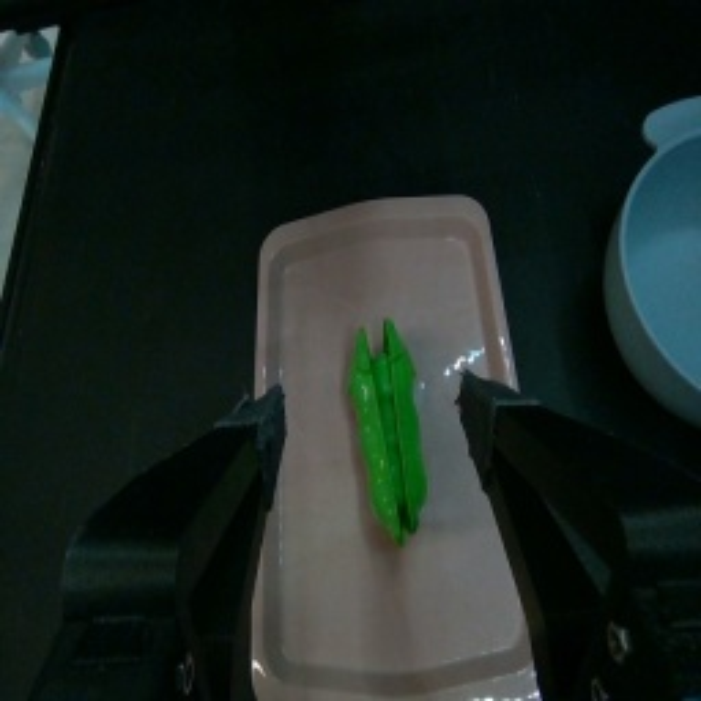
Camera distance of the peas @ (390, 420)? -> Around 224 mm
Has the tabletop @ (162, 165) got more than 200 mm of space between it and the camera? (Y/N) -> Y
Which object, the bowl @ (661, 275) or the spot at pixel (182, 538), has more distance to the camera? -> The bowl @ (661, 275)
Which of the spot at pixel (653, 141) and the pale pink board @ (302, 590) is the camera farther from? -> The spot at pixel (653, 141)
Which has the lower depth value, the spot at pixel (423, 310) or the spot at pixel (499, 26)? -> The spot at pixel (423, 310)
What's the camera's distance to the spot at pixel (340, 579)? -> Around 217 mm
